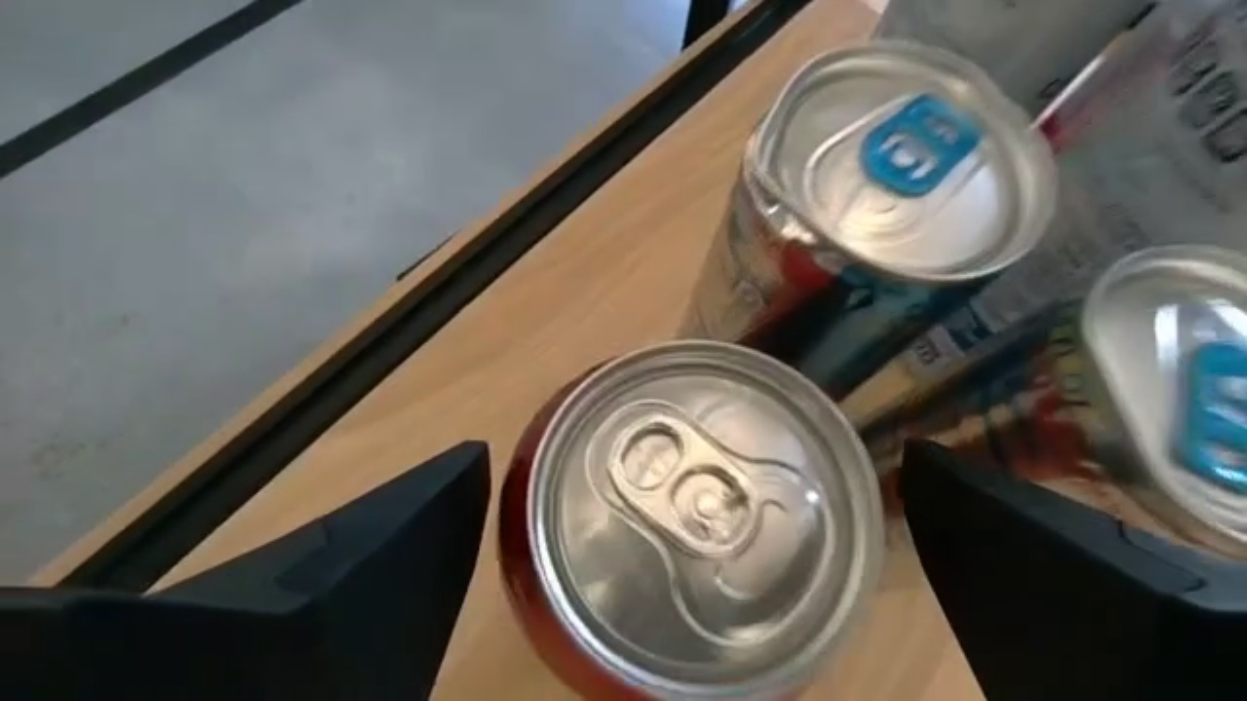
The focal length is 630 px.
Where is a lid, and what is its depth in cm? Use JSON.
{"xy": [899, 156], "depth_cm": 11.3}
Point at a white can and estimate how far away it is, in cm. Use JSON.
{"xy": [1033, 39], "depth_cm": 15.6}
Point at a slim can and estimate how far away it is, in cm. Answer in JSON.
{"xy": [1094, 402], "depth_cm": 10.2}
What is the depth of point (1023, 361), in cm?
11.5
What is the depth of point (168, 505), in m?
0.224
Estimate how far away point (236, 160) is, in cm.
125.1
